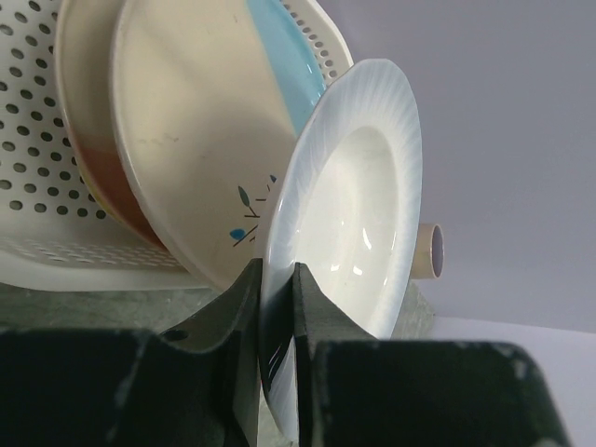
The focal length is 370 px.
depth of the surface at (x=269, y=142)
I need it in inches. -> 9.4 inches
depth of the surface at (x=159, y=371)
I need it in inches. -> 1.6 inches
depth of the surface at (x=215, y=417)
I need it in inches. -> 2.4 inches
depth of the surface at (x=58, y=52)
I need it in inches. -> 6.8 inches
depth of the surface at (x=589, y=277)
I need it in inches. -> 24.9 inches
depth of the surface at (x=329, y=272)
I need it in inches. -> 8.2 inches
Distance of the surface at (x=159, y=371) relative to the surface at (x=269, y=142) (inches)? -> 8.2 inches
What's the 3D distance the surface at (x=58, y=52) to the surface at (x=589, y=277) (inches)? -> 31.4 inches
